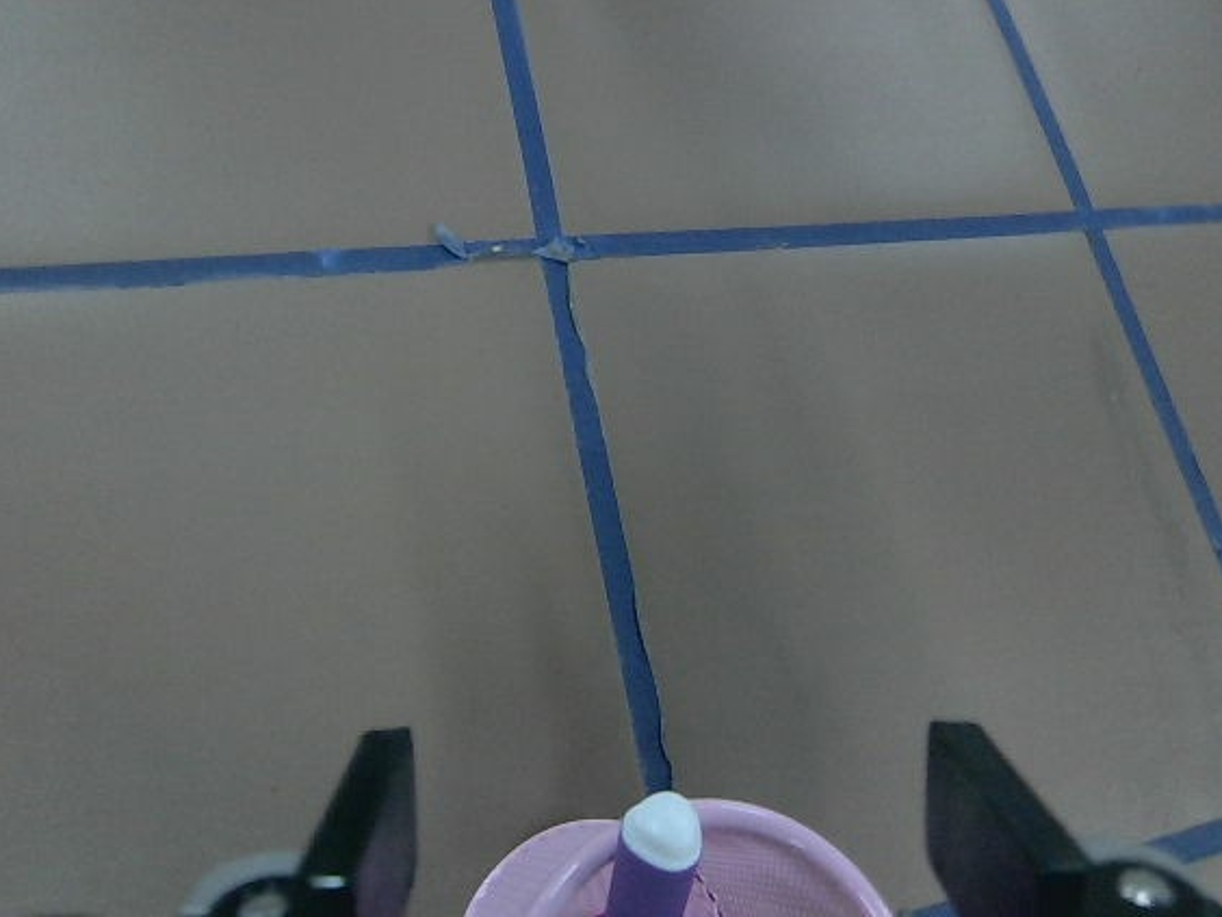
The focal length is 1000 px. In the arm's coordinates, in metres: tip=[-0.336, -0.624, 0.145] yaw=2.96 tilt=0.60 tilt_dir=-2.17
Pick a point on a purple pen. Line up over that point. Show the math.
Purple pen: at (661, 835)
Where the gripper would land: (504, 807)
Gap right in the image ≈ 0.010 m
Gap up in the image ≈ -0.010 m
Image right, in the arm's axes = (cos(yaw), sin(yaw)) = (cos(2.96), sin(2.96)) = (-0.984, 0.181)
Image up, in the arm's axes = (-sin(yaw), cos(yaw)) = (-0.181, -0.984)
Move = gap right · image right + gap up · image up = 0.010 · (-0.984, 0.181) + (-0.010) · (-0.181, -0.984) = (-0.008, 0.012) m
New position = tip + move = (-0.336, -0.624) + (-0.008, 0.012) = (-0.344, -0.612) m
Distance to move = √((-0.008)² + 0.012²) = 0.014 m
Lined up already (within 0.02 m)? 0.014 < 0.02, so yes
